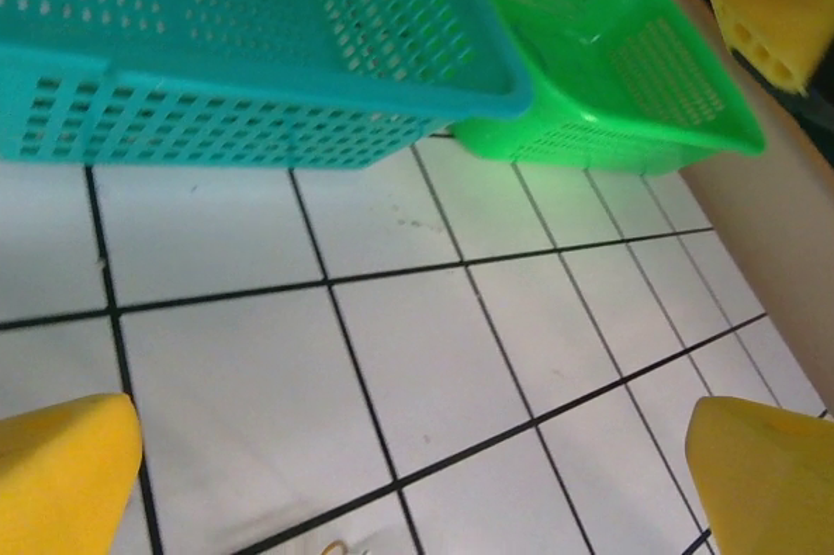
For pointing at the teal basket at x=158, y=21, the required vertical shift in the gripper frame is up.
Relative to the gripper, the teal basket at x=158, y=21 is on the left.
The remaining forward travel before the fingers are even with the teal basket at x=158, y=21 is 25 cm.
